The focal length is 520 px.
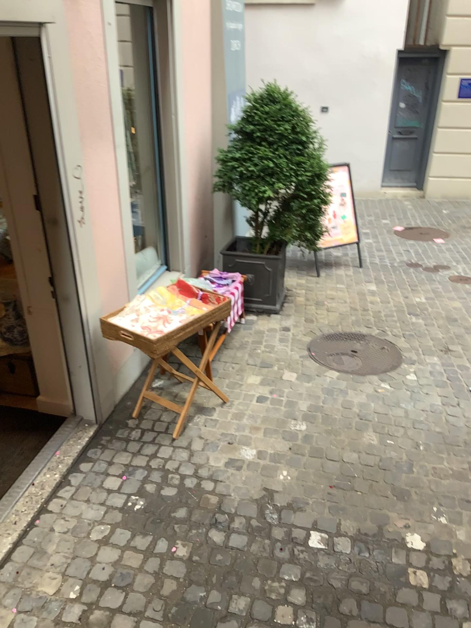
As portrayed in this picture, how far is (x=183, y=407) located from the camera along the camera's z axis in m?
3.19

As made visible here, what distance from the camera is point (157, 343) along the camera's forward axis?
281 cm

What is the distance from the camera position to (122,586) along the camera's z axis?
2285 millimetres

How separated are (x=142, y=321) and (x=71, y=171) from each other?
896mm

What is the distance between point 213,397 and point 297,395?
583 mm

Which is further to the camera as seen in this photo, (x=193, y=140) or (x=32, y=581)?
(x=193, y=140)

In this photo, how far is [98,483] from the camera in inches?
111

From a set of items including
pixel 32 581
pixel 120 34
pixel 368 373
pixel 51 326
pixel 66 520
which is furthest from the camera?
pixel 368 373

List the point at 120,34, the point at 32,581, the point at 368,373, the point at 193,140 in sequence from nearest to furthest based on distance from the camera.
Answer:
the point at 32,581
the point at 120,34
the point at 368,373
the point at 193,140

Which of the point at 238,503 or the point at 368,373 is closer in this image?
the point at 238,503

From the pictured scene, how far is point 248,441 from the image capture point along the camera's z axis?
3162 mm

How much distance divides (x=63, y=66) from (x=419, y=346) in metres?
3.32

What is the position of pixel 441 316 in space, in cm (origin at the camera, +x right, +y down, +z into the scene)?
(193, 9, 488)

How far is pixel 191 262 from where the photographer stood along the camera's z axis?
15.0 feet

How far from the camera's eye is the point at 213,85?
182 inches

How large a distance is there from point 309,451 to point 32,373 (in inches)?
74.5

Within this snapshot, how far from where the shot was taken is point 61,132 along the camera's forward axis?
2504 millimetres

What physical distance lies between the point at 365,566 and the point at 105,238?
2118mm

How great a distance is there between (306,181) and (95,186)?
216 centimetres

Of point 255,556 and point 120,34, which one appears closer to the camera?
point 255,556

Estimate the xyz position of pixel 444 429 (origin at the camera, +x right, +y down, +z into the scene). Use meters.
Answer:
(1.30, 0.76, 3.26)

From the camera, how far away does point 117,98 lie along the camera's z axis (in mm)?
2832

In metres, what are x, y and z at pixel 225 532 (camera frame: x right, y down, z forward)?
(-0.04, 1.10, 2.55)
